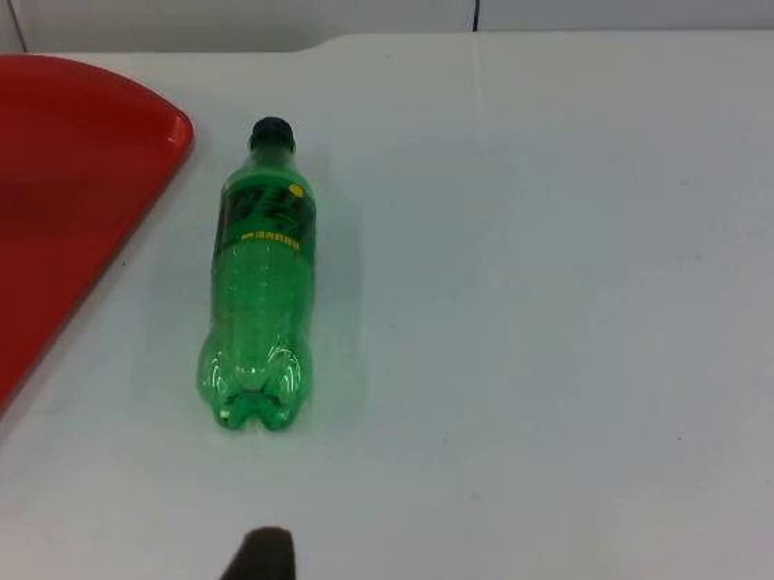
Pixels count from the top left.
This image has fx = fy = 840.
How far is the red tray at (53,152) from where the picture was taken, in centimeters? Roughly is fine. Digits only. 63
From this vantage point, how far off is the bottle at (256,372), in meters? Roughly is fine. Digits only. 0.44
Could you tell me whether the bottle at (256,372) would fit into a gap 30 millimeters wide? no
